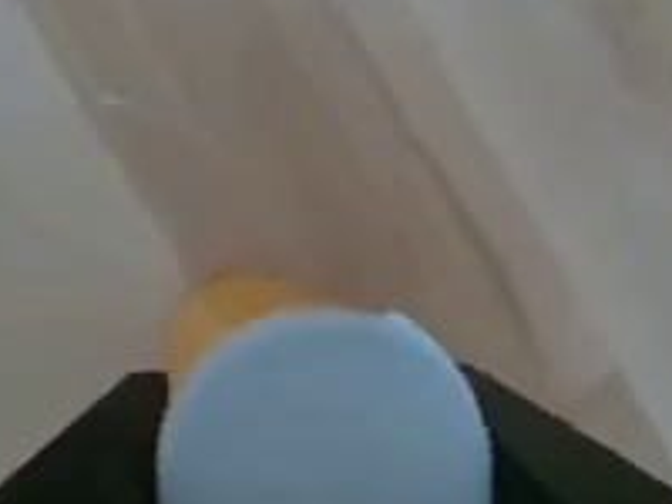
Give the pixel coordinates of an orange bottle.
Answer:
[240,320]

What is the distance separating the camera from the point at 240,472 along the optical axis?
3.11 inches

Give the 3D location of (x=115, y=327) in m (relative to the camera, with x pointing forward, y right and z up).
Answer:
(0.138, -0.029, -0.010)

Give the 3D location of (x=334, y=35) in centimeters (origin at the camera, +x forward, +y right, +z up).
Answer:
(14.2, -0.1, 2.8)

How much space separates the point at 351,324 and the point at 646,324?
82mm

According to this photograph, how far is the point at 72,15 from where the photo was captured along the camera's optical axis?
135mm

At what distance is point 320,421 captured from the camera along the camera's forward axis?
0.263 ft

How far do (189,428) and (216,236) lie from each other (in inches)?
2.51

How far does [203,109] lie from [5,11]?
28 mm

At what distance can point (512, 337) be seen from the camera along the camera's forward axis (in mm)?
149

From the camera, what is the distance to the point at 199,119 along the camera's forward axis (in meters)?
0.139

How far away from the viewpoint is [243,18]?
13.9 centimetres

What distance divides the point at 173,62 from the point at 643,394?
0.252ft

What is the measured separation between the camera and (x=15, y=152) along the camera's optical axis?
13.5cm

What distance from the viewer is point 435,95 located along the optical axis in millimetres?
145
